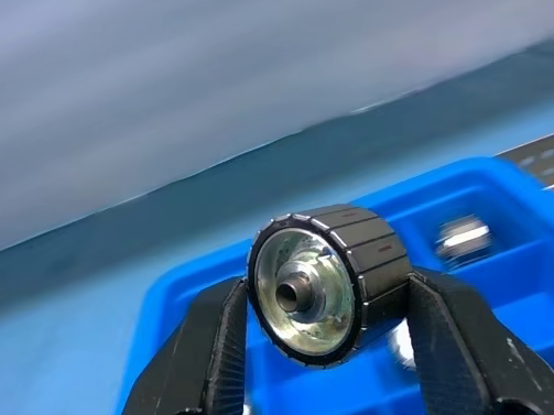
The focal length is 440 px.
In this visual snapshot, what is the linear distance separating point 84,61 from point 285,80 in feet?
0.688

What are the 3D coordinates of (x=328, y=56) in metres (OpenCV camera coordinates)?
(0.055, -0.161, 0.468)

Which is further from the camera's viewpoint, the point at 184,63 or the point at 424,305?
the point at 184,63

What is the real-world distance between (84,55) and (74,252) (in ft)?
0.701

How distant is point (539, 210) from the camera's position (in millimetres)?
203

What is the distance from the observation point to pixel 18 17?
418 mm

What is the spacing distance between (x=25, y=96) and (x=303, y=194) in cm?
31.4

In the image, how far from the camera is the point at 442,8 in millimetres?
448

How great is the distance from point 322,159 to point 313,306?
374 mm

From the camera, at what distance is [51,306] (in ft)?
1.352

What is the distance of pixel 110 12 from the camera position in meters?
0.424

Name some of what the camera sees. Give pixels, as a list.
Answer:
- blue tray [543, 276]

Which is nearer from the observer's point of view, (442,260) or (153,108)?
(442,260)

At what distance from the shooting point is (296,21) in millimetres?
447

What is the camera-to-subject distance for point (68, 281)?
17.37 inches

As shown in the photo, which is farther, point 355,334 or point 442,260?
point 442,260

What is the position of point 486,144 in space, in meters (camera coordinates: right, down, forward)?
(0.180, -0.054, 0.372)

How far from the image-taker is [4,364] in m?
0.365
